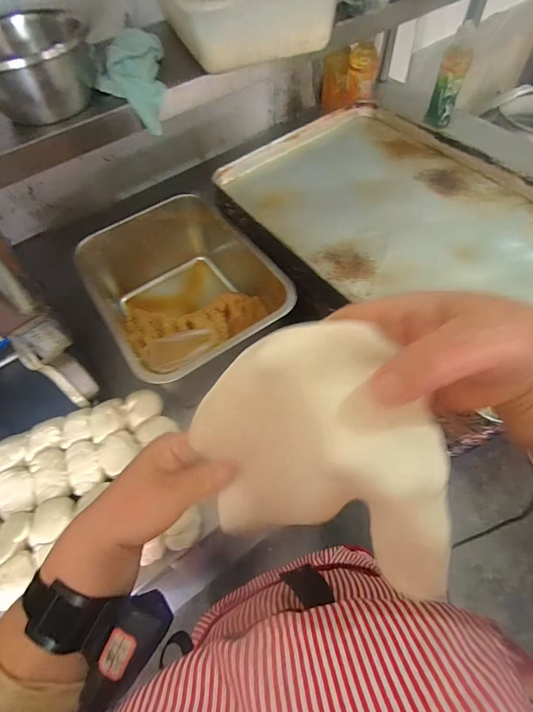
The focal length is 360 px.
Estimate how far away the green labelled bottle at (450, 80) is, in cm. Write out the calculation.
Opposite edges: (469, 20), (433, 127)
Real span ≈ 28.2 cm
Span in the image = √((469 − 433)² + (127 − 20)²) = 113 px
Depth = focal length × real span / span in the image = 360 × 28.2 / 113 = 89.8 cm
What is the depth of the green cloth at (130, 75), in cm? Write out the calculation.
Opposite edges: (150, 32), (150, 133)
Real span ≈ 16.7 cm
Span in the image = 133 − 32 = 101 px
Depth = focal length × real span / span in the image = 360 × 16.7 / 101 = 59.5 cm
